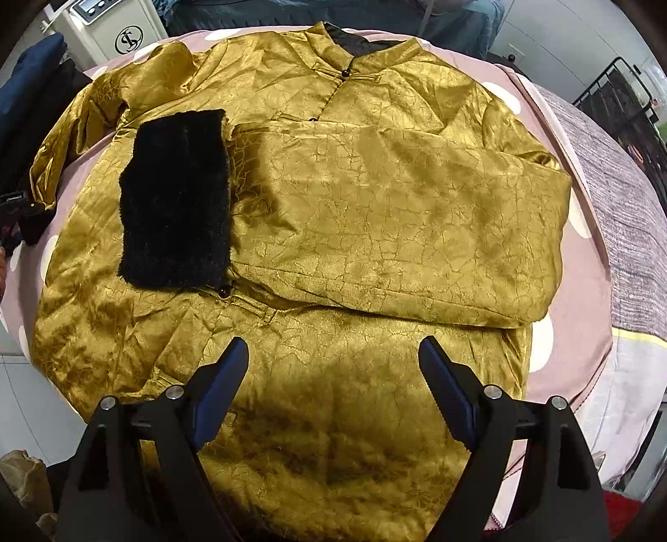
Which one's further back, the spot at (x=427, y=184) or the spot at (x=314, y=73)?
=> spot at (x=314, y=73)
